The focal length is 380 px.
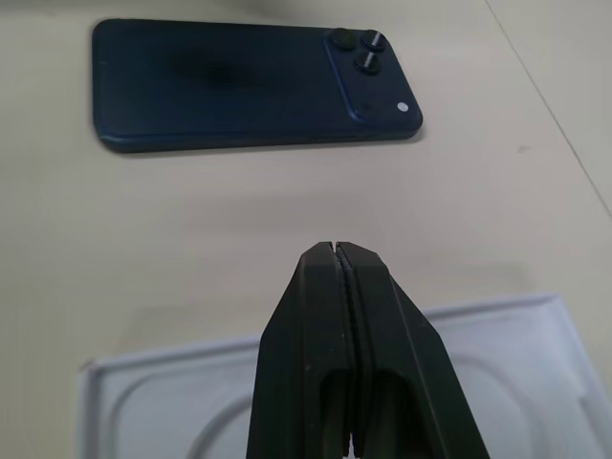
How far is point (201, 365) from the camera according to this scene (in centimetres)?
12.5

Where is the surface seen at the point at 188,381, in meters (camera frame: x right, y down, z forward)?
(-0.037, 0.050, 0.123)

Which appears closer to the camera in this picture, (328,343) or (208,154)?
(328,343)

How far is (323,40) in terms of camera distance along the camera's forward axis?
0.213m

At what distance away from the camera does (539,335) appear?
0.156 m

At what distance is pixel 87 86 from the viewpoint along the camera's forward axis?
0.181 metres

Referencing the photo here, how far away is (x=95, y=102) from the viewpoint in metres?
0.165

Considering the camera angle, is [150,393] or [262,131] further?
[262,131]

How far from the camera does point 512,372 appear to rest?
0.146m

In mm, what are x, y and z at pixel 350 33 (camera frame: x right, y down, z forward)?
(29, -114, 219)

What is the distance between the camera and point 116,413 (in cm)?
11.5

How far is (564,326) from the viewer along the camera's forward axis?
157 millimetres

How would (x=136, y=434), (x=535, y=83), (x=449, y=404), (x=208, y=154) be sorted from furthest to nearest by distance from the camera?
(x=535, y=83) > (x=208, y=154) > (x=136, y=434) > (x=449, y=404)

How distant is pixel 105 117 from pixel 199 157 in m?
0.043

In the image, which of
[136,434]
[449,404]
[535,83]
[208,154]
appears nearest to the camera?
[449,404]

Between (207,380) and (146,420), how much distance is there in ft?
0.070

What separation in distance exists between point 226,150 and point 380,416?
0.147 metres

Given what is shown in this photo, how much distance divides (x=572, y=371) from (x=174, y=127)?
0.196 meters

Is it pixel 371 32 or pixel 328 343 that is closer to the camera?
pixel 328 343

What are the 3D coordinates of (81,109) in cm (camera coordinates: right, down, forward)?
(-10.3, -5.6, 17.6)

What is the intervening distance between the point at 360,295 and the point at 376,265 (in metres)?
0.010

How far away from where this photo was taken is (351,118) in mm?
194
